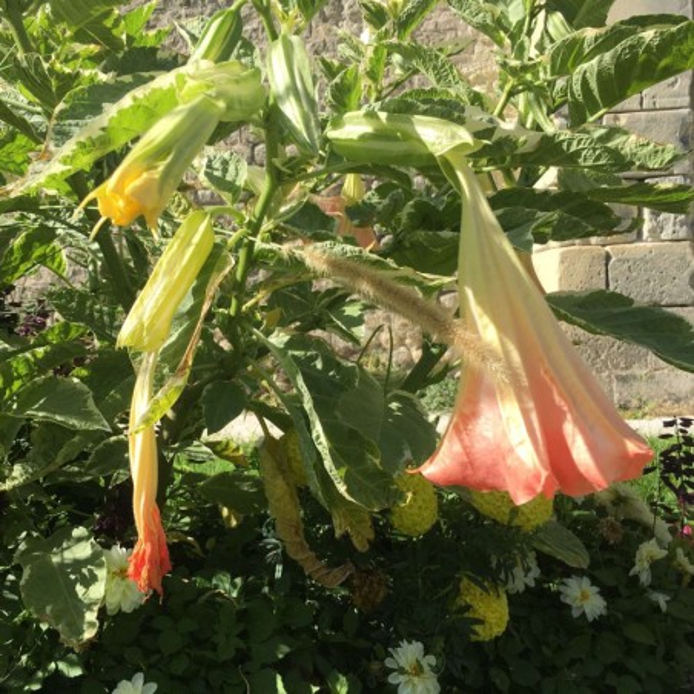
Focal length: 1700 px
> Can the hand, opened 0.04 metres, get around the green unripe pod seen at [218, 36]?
yes
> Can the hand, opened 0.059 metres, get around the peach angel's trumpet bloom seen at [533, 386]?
no
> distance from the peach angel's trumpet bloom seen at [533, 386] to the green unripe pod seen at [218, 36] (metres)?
0.35 metres
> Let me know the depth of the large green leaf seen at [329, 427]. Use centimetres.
141 centimetres
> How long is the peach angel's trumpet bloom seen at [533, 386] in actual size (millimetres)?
230 millimetres
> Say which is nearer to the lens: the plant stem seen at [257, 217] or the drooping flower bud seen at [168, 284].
the drooping flower bud
